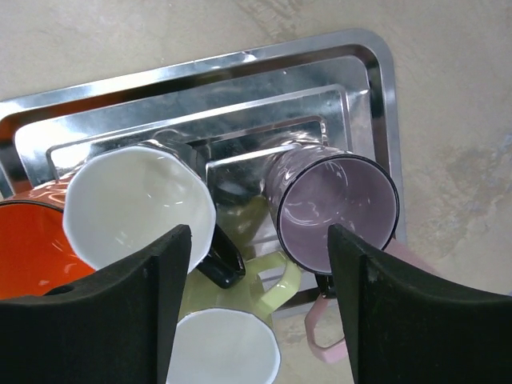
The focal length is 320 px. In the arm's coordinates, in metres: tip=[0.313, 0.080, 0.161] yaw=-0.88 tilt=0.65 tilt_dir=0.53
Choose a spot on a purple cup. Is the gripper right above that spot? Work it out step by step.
Purple cup: pixel (318, 186)
Spot straight below the gripper: (240, 173)
Error right in the picture ≈ 0.073 m
Error up in the picture ≈ -0.012 m
Picture right, in the arm's axes = (cos(yaw), sin(yaw)) = (cos(-0.88), sin(-0.88)) = (0.637, -0.771)
Picture up, in the arm's axes = (-sin(yaw), cos(yaw)) = (0.771, 0.637)
Move = error right * picture right + error up * picture up = 0.073 * (0.637, -0.771) + (-0.012) * (0.771, 0.637) = (0.037, -0.064) m
New position = tip + move = (0.313, 0.080) + (0.037, -0.064) = (0.350, 0.016) m
Length of the move = sqrt(0.037^2 + (-0.064)^2) = 0.074 m
Lined up (within 0.02 m)? 0.074 >= 0.02, so no
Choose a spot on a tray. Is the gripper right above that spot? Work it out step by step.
Tray: pixel (246, 106)
Spot straight below the gripper: (240, 173)
Error right in the picture ≈ 0.006 m
Error up in the picture ≈ 0.060 m
Picture right, in the arm's axes = (cos(yaw), sin(yaw)) = (cos(-0.88), sin(-0.88)) = (0.637, -0.771)
Picture up, in the arm's axes = (-sin(yaw), cos(yaw)) = (0.771, 0.637)
Move = error right * picture right + error up * picture up = 0.006 * (0.637, -0.771) + 0.060 * (0.771, 0.637) = (0.050, 0.034) m
New position = tip + move = (0.313, 0.080) + (0.050, 0.034) = (0.363, 0.114) m
Length of the move = sqrt(0.050^2 + 0.034^2) = 0.060 m
Lined up (within 0.02 m)? 0.060 >= 0.02, so no
